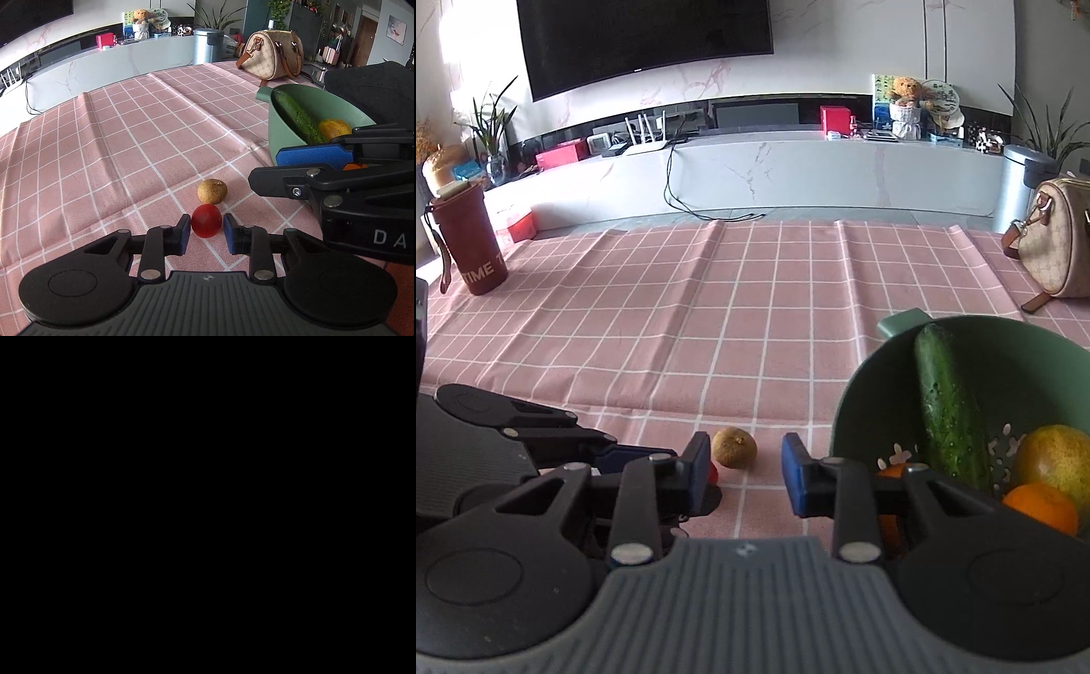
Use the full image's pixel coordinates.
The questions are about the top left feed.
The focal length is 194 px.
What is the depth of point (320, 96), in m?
0.241
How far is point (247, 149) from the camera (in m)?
0.240
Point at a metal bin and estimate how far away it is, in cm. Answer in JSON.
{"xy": [208, 45], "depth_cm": 126.5}
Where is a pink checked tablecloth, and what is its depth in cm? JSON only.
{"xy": [116, 145], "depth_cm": 23.5}
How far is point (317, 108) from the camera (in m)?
0.252
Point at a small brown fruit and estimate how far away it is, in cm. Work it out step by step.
Location: (212, 191)
Opposite edges: (197, 191), (227, 191)
Size in the image = 227 - 197 = 30 px
True size ~ 2.8 cm
Distance from the camera = focal length * true size / size in the image = 194 * 2.8 / 30 = 18.1 cm
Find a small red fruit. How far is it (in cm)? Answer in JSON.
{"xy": [206, 220], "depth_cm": 15.0}
